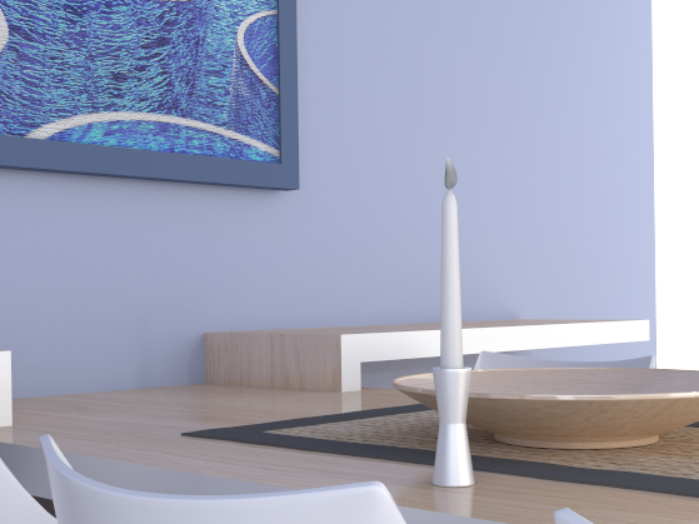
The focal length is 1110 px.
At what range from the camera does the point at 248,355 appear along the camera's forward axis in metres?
2.55

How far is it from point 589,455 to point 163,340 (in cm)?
142

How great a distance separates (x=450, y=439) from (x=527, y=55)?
270 cm

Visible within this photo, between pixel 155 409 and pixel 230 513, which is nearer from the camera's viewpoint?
pixel 230 513

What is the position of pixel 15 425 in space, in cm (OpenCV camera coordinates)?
(-54, 27, 179)

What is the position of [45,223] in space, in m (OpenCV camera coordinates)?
(-0.65, -0.08, 2.36)

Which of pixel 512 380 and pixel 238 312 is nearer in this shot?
pixel 512 380

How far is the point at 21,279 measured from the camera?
7.61 ft

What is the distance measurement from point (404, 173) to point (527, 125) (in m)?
0.64

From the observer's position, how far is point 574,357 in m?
3.82

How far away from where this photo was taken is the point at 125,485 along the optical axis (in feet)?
4.46

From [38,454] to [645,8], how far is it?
336cm

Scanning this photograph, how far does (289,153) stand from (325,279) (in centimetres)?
37

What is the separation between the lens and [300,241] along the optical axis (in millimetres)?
2901

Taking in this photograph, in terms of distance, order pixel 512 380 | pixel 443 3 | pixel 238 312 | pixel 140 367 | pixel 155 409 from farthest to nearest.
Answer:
pixel 443 3 → pixel 238 312 → pixel 140 367 → pixel 155 409 → pixel 512 380

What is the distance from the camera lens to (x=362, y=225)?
3.07m

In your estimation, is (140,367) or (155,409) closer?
(155,409)

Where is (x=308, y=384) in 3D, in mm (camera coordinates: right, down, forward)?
(-90, 268, 2410)

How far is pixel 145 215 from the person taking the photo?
255 cm

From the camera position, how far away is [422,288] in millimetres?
3246

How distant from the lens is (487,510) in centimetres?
102

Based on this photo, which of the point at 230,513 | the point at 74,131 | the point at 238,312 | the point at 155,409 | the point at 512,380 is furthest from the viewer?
the point at 238,312

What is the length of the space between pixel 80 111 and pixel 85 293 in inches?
15.5
